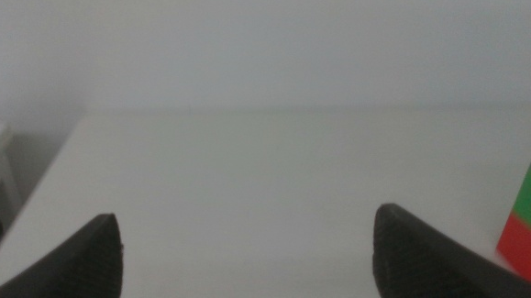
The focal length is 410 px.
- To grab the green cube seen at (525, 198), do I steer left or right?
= right
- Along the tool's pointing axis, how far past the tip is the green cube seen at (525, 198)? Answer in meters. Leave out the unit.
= 0.209
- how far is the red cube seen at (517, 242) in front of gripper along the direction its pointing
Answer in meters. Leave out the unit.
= 0.207
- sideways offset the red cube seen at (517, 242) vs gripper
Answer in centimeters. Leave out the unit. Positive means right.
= 24.3
